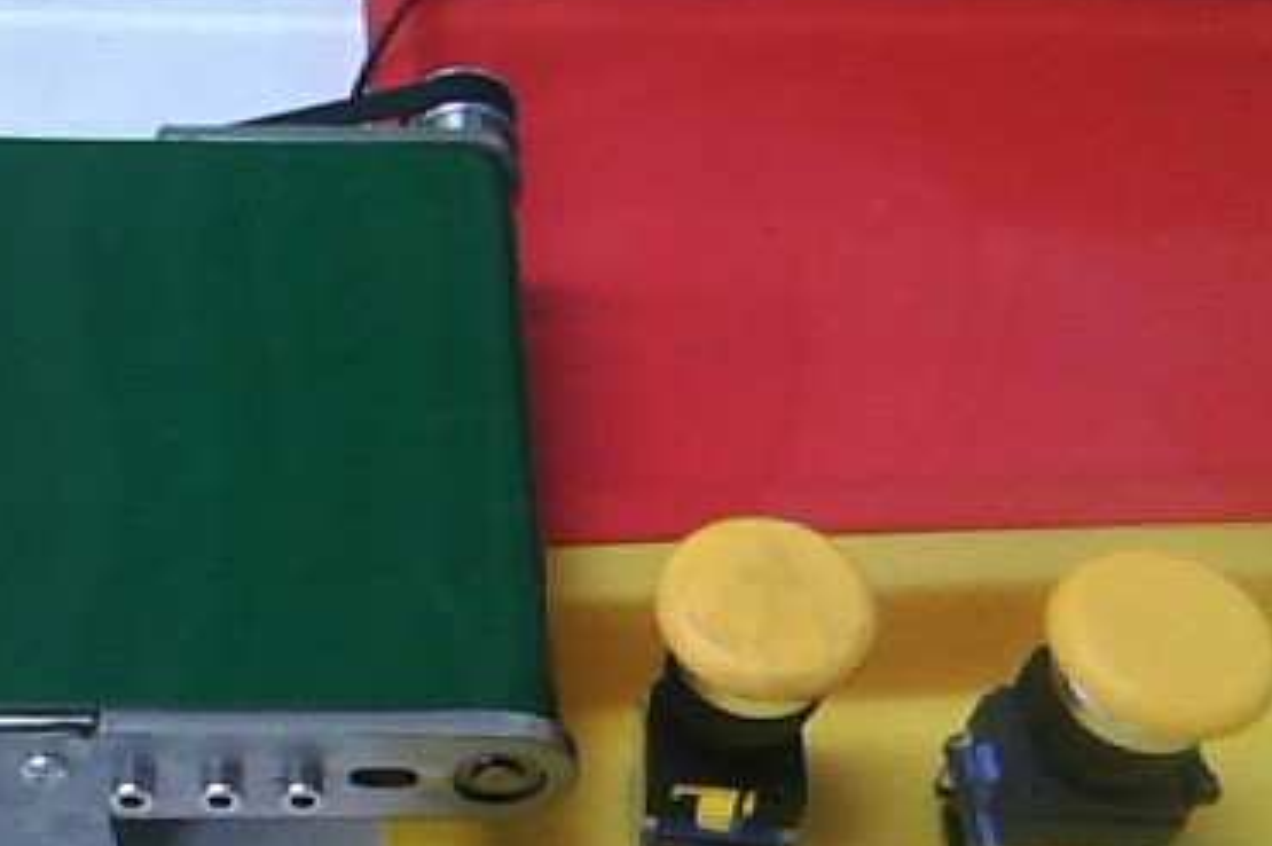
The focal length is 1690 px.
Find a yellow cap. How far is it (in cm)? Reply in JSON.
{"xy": [768, 620], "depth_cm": 28.5}
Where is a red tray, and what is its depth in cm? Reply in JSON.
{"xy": [974, 197], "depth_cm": 46.9}
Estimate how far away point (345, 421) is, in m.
0.322
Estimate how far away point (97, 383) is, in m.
0.326
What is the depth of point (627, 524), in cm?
36.2
